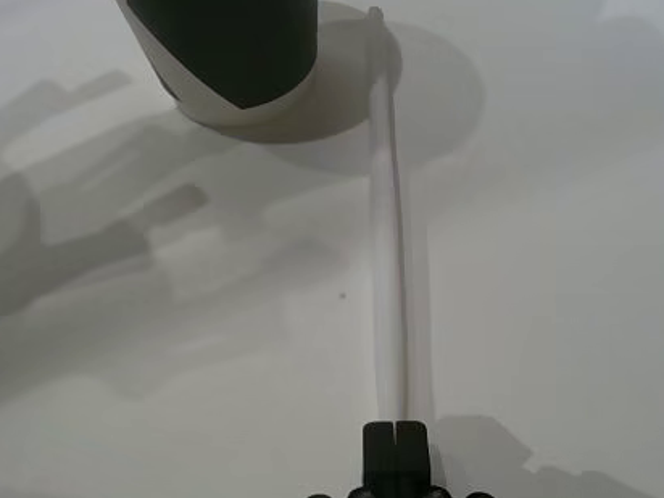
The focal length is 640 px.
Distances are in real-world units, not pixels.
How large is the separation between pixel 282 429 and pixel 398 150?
11.6 cm

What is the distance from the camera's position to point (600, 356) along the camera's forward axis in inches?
7.41

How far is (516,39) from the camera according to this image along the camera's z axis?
27.6cm

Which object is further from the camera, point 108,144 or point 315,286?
point 108,144

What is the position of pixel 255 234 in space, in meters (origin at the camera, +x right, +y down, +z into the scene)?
(-0.027, -0.005, 0.227)

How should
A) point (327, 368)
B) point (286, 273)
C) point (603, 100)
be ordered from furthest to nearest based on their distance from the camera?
point (603, 100) > point (286, 273) > point (327, 368)

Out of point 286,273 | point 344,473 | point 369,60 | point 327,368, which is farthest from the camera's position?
point 369,60

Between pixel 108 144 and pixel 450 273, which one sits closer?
pixel 450 273

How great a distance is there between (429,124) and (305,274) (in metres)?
0.082

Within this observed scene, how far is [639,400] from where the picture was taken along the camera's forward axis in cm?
17.9

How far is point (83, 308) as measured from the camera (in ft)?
0.704

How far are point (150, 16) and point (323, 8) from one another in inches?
4.35

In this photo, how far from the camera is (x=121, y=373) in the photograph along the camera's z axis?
0.199 metres

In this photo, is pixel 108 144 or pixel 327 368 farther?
pixel 108 144

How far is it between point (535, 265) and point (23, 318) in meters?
0.173

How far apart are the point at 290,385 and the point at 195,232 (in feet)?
0.232

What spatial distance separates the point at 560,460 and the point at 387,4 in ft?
0.713

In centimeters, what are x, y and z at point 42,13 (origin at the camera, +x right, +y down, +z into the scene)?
(-14.0, -11.3, 31.7)

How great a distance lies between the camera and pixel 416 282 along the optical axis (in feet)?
0.687

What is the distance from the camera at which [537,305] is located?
0.201 m

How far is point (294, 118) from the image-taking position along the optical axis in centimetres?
25.9

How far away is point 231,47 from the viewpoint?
0.222 meters

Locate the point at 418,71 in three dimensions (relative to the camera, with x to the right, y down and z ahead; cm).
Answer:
(3.6, -7.4, 26.9)
